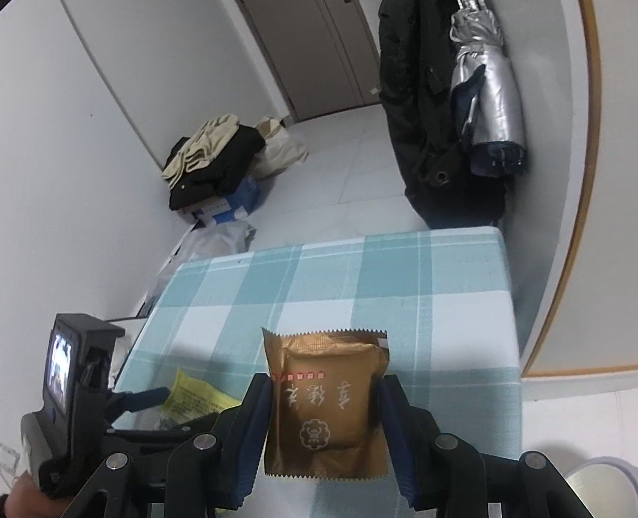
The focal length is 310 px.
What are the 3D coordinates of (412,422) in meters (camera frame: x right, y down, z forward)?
(0.027, 0.046, 0.076)

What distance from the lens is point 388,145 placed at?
1482 mm

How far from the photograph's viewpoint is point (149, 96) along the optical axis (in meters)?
1.186

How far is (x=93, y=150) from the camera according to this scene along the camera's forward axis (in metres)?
0.928

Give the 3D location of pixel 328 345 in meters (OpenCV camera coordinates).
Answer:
(0.004, 0.035, 0.121)

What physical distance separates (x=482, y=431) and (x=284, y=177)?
158.3cm

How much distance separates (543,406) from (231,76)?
233.2 centimetres

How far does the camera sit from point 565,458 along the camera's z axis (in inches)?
13.57

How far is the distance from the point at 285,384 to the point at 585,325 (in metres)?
0.406

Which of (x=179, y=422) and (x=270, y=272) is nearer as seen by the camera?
(x=179, y=422)

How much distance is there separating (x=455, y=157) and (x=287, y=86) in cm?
232.8

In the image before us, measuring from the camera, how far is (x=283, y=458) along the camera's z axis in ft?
0.326

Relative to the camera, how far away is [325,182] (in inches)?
55.01

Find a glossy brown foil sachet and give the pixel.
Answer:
(326, 405)

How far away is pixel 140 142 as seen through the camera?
3.780 feet

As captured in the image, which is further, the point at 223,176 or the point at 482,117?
the point at 223,176

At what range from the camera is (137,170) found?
1.140m

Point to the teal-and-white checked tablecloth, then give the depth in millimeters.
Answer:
(443, 276), 255 millimeters

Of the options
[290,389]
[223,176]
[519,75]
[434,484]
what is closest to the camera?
[434,484]
